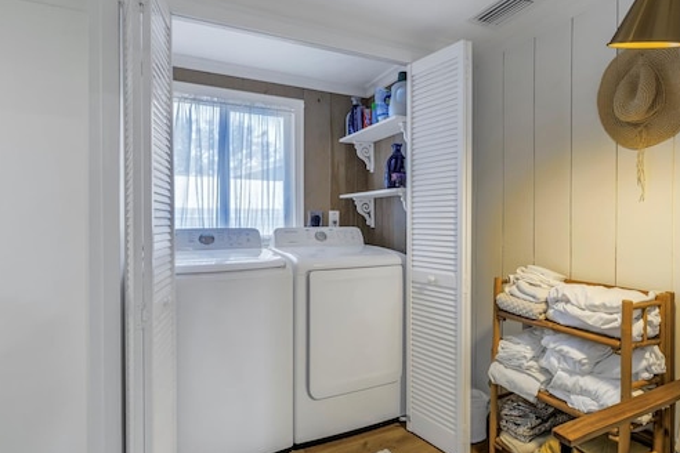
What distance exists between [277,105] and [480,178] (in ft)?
4.77

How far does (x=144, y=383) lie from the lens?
1.43m

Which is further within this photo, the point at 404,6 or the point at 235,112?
the point at 235,112

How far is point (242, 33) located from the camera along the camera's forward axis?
2.20m

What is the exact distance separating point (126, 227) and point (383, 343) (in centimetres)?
141

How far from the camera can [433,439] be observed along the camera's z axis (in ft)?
7.08

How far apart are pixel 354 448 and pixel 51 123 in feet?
6.72

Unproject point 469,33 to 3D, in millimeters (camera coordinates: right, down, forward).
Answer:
(704, -1038, 2283)

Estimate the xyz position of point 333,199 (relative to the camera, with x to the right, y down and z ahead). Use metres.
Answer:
(-0.04, -0.19, 3.09)

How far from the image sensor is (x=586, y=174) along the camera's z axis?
5.95 feet

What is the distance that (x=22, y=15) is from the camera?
181cm

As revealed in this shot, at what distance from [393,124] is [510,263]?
1058 mm

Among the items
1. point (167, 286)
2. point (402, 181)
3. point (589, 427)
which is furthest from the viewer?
point (402, 181)

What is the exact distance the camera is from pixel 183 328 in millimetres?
1897

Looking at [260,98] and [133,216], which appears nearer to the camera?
[133,216]

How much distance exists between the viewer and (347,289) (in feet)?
7.34

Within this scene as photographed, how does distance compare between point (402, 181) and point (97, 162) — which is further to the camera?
point (402, 181)

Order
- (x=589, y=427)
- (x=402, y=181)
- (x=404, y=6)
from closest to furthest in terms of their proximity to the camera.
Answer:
(x=589, y=427) < (x=404, y=6) < (x=402, y=181)

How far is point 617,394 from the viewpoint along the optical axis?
1.39m

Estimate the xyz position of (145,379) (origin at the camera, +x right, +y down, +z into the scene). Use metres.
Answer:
(-0.64, 0.51, 1.43)

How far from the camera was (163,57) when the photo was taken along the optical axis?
5.50 feet

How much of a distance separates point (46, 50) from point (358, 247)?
73.5 inches

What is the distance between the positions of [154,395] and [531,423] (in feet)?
5.12
